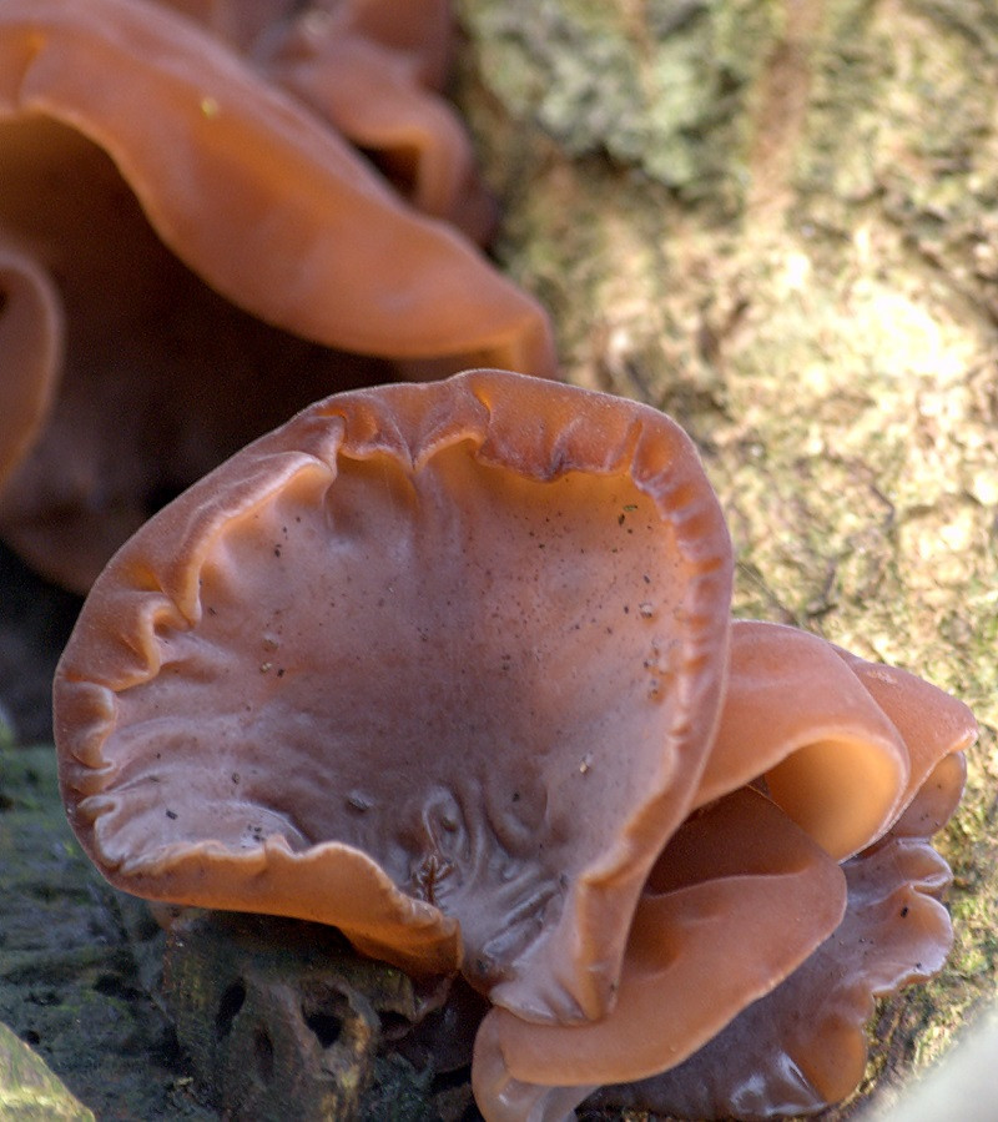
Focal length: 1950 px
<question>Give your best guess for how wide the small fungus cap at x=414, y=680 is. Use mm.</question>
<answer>Roughly 50 millimeters.</answer>
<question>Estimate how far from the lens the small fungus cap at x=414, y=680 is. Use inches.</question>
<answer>Maybe 5.7 inches.</answer>
